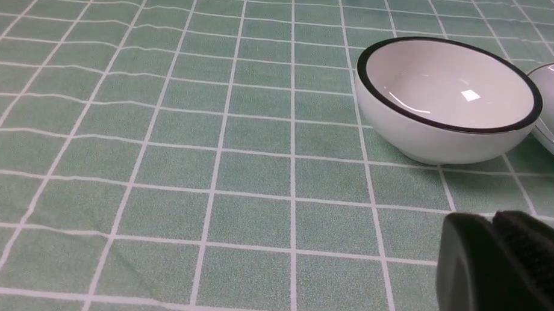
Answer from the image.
[request] gripper aperture needed for the bowl at column 450, row 103?
[reply] 11.2 cm
